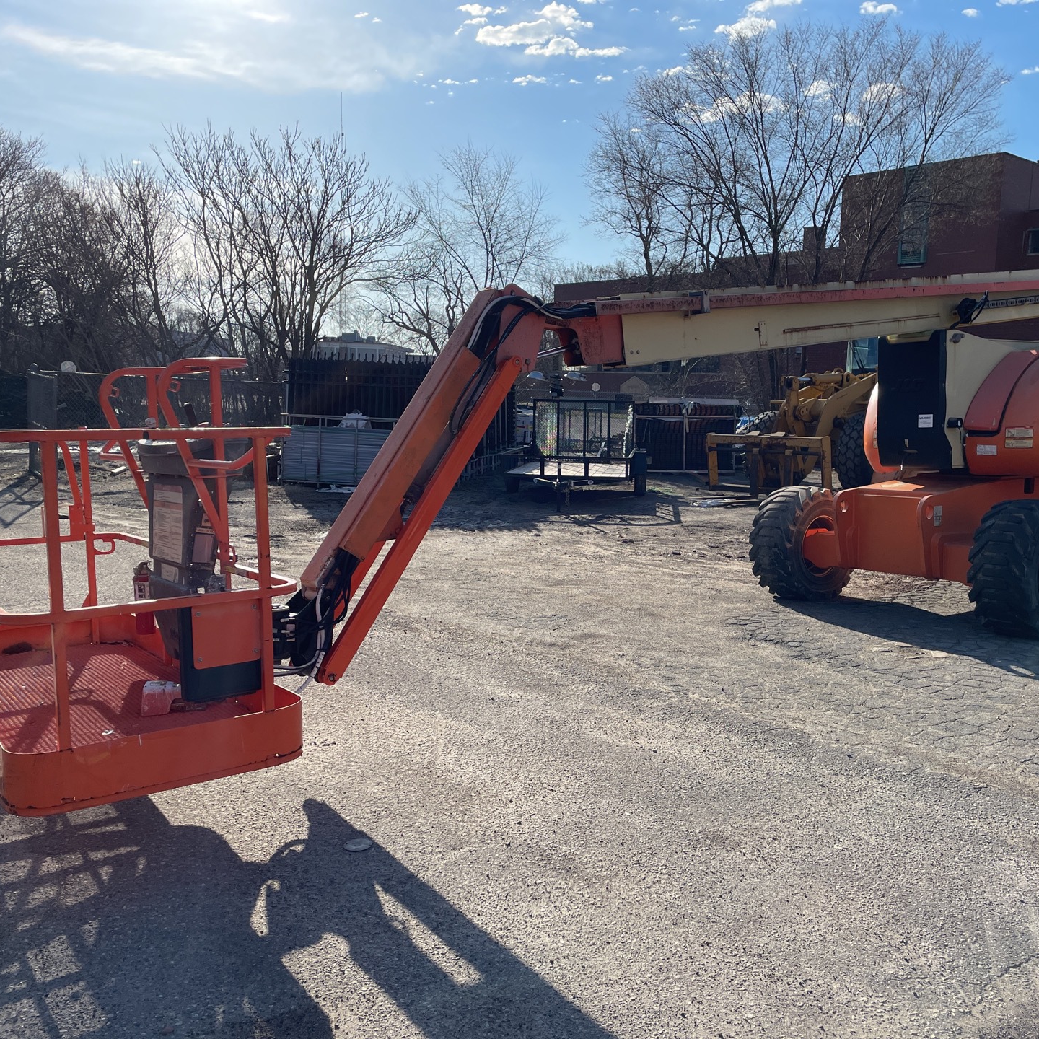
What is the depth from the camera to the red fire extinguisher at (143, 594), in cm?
507.8
